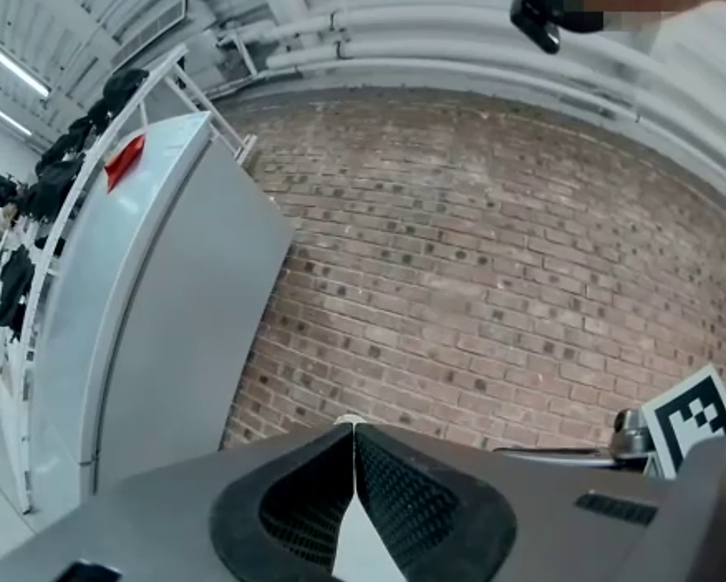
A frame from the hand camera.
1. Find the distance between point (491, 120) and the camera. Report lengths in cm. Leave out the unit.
99.8
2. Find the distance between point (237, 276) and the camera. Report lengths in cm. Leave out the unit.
69.2
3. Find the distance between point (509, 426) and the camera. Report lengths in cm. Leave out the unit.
66.1
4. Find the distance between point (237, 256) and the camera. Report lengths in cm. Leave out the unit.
67.4
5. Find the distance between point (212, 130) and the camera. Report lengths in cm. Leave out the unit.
47.1
